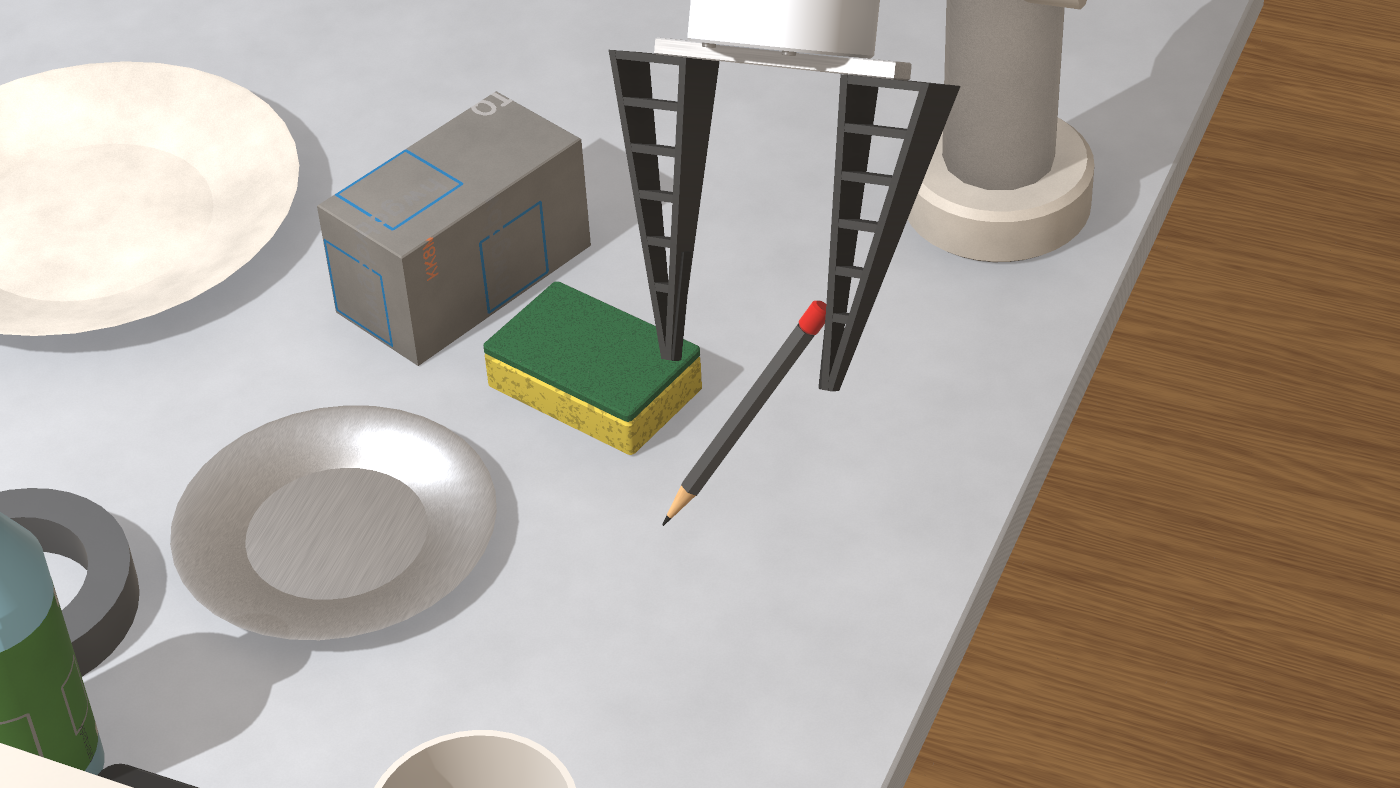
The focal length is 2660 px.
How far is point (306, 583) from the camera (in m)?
1.261
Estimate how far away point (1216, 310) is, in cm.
267.9
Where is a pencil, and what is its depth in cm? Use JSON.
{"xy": [750, 406], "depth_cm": 93.2}
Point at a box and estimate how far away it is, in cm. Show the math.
Pixel: (456, 226)
Edges: (335, 306), (581, 148)
Size in pixels = sqrt((581 - 335)^2 + (306 - 148)^2) = 292 px
True size ≈ 15.4 cm
Depth = focal length * true size / size in pixels = 2660 * 15.4 / 292 = 140.3 cm
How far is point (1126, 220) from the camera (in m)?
1.437
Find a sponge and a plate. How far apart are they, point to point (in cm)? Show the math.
Sponge: at (591, 367), depth ≈ 132.5 cm
Plate: at (333, 522), depth ≈ 129.0 cm
Offset in the image plane ≈ 14.5 cm
Depth offset = 132.5 - 129.0 = 3.5 cm
Total distance = sqrt(offset in the image plane^2 + depth offset^2) = sqrt(14.5^2 + 3.5^2) = 14.9 cm
